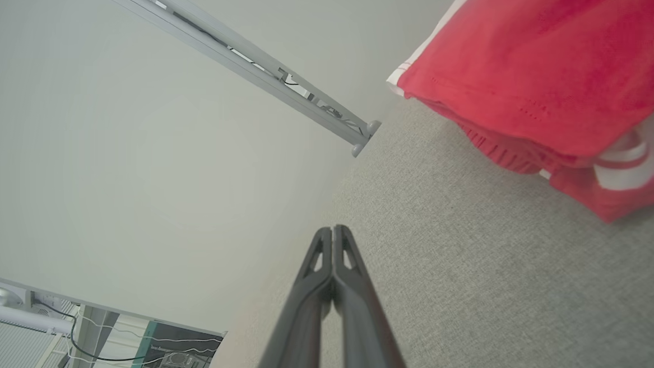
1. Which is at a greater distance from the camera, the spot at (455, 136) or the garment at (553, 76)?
That would be the spot at (455, 136).
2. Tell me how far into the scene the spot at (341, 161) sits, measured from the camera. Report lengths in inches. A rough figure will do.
It's 31 inches away.
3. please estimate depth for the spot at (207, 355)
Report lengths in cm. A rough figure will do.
It's roughly 139 centimeters from the lens.
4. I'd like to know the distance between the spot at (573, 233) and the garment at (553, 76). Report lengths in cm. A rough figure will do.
Somewhere around 8 centimeters.
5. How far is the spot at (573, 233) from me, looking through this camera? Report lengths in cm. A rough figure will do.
I'd say 13 centimeters.
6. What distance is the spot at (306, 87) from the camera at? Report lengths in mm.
About 692 millimeters from the camera.
